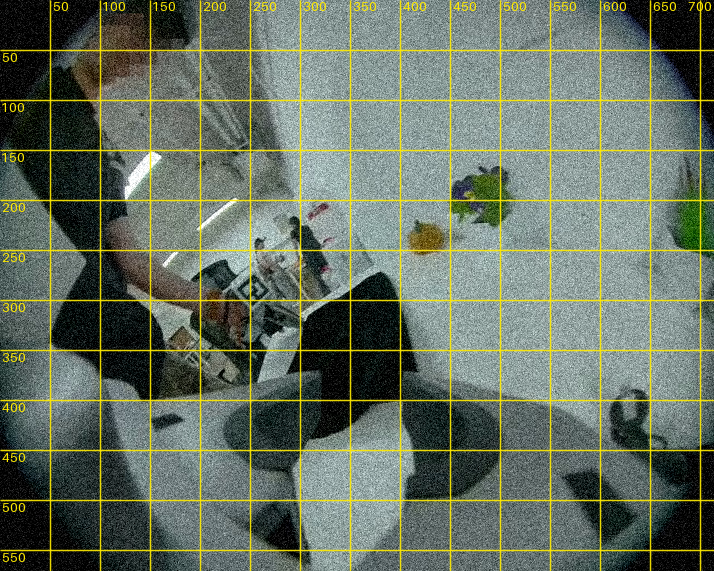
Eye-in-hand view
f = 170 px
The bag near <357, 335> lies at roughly eleven inches from the camera.
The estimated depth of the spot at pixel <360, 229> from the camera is forty-four inches.
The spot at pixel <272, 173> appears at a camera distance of one hundred thirty-eight inches.
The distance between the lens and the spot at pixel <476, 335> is seven inches.
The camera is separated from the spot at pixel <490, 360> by five inches.
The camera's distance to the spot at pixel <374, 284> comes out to sixteen inches.
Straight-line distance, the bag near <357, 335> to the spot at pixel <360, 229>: thirty-nine inches.
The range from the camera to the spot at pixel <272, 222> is one hundred seventy-five inches.
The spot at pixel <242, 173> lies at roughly ninety-seven inches from the camera.
